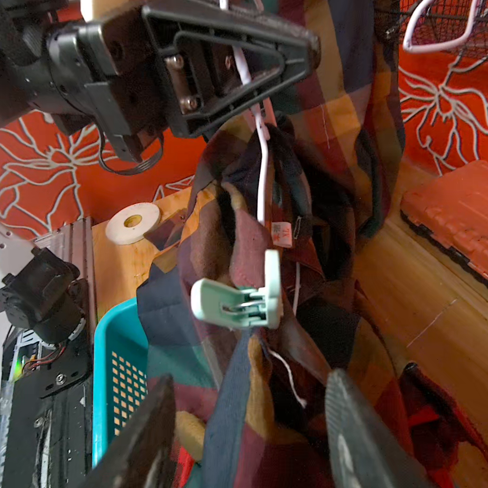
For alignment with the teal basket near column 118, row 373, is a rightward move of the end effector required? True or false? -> false
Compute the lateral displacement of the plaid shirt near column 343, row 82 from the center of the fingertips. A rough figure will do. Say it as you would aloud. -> twelve centimetres right
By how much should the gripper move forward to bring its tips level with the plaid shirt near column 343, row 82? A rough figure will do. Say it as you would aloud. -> thirty-nine centimetres
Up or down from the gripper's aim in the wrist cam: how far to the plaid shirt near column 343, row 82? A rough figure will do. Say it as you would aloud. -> four centimetres up
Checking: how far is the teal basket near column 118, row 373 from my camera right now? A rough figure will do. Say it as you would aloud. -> thirty-six centimetres
